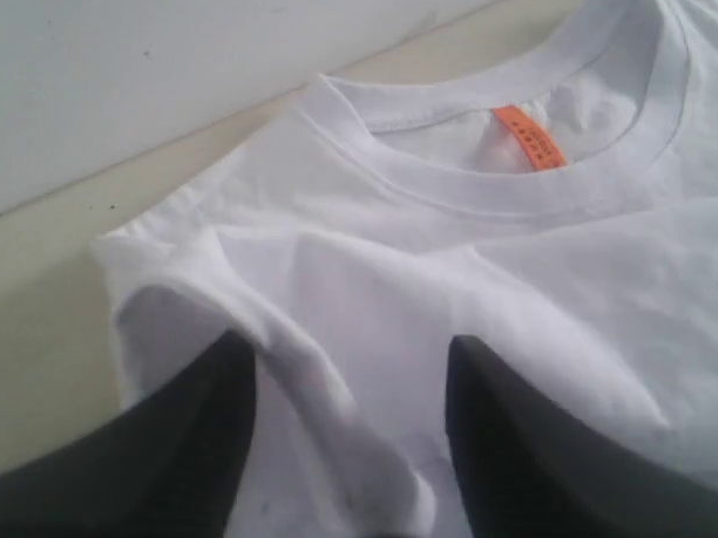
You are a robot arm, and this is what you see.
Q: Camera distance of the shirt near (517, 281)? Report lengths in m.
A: ~0.211m
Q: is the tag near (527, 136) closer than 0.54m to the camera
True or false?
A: true
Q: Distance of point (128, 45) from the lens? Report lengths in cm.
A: ~19.3cm
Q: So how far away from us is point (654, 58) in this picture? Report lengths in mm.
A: ~264mm
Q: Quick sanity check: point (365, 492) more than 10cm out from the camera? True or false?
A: true
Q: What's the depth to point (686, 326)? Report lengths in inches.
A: ~8.2in
